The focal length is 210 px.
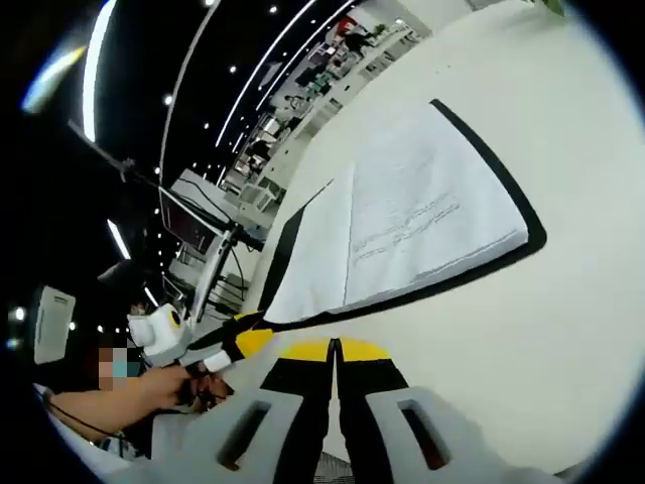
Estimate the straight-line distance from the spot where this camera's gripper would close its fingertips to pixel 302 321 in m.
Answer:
0.174

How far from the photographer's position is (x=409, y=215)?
8.08 inches

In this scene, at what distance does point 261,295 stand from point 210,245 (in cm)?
29.3

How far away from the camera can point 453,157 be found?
0.607ft

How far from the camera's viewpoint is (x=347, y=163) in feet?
1.480

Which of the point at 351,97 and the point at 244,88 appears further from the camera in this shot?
the point at 244,88

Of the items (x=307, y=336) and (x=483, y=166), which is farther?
(x=307, y=336)

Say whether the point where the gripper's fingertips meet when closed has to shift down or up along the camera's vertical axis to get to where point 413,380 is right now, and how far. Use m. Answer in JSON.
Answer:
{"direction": "down", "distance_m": 0.040}

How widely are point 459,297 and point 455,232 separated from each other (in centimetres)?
5.2

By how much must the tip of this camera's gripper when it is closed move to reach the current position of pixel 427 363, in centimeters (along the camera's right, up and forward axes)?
(6.8, -2.5, 0.4)

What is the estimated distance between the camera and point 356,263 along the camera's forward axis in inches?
9.44

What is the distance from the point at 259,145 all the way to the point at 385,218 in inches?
190.37

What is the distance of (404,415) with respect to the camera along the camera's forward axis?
0.164ft

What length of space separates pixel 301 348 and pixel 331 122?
1039mm

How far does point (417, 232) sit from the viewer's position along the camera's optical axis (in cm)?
18.6

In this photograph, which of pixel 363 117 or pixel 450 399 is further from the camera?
pixel 363 117

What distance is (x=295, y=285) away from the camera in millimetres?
344

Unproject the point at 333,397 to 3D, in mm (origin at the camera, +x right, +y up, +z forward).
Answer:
(2, -152, 175)

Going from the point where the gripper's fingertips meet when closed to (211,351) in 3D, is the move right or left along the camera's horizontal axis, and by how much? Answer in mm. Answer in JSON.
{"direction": "left", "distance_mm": 154}

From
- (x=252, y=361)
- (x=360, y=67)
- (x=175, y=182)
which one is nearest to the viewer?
(x=252, y=361)

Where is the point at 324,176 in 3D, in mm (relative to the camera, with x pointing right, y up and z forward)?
(-18, 182, 536)

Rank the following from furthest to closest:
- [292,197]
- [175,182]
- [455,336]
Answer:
[175,182]
[292,197]
[455,336]

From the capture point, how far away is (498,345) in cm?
9.5

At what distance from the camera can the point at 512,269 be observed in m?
0.109

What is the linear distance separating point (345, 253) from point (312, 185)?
364 millimetres

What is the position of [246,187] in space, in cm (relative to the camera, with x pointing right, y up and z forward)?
(-132.8, 93.7, 306.9)

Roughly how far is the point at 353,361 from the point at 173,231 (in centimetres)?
84.6
